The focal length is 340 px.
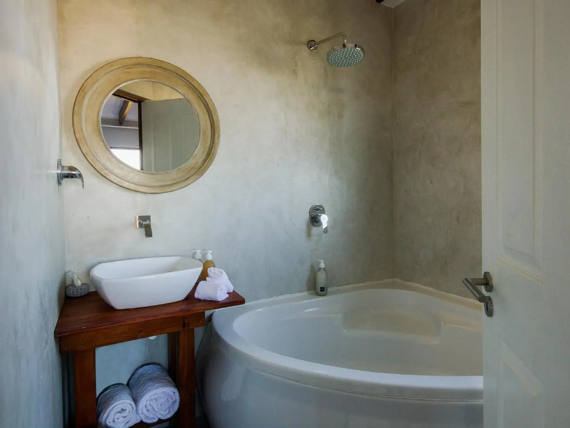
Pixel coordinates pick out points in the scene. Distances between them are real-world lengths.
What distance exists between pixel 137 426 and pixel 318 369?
881 millimetres

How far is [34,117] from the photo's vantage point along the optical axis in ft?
3.13

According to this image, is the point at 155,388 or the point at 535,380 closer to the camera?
the point at 535,380

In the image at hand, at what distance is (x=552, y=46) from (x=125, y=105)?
5.75ft

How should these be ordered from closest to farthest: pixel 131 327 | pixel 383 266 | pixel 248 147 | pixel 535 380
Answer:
pixel 535 380 → pixel 131 327 → pixel 248 147 → pixel 383 266

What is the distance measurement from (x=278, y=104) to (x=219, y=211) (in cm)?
77

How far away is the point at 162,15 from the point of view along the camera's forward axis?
181 centimetres

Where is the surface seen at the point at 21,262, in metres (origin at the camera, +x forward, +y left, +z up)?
(0.74, 0.56, -0.10)

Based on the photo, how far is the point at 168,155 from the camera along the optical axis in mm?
1863

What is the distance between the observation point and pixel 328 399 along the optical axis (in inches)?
50.3

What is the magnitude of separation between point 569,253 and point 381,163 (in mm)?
2057

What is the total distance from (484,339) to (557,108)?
2.01 feet

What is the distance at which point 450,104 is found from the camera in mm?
2132

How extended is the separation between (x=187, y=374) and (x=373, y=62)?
232 cm

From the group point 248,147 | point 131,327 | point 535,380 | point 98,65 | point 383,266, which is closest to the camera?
point 535,380

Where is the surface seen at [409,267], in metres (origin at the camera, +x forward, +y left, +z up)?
(2.46, -0.90, -0.38)

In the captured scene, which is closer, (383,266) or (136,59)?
(136,59)

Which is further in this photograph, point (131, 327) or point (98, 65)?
point (98, 65)

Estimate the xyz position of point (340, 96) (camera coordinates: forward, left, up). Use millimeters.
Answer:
(2361, -382, 813)

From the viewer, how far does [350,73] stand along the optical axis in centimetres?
239

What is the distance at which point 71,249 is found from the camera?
165 cm

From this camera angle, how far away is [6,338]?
1.94 feet

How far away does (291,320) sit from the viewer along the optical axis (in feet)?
6.80
